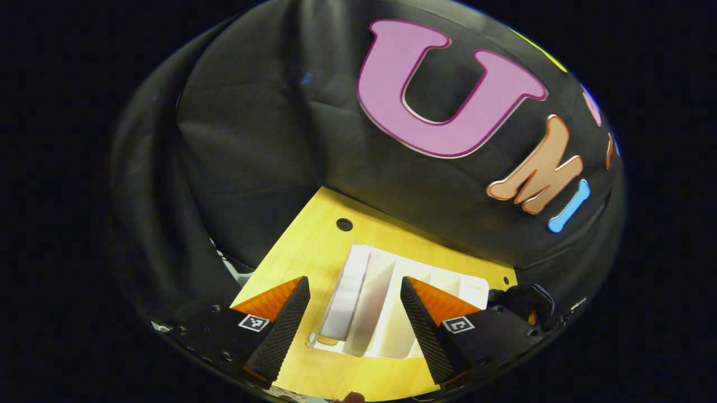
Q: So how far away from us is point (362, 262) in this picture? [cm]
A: 22.8 cm.
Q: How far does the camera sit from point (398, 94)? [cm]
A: Roughly 26.7 cm.
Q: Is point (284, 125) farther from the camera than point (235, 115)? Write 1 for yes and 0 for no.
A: 1
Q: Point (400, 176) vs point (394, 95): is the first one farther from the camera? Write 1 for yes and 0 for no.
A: 1
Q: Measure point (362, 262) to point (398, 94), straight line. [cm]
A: Somewhere around 33.1 cm.
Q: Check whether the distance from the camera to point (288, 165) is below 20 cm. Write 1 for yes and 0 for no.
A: 0
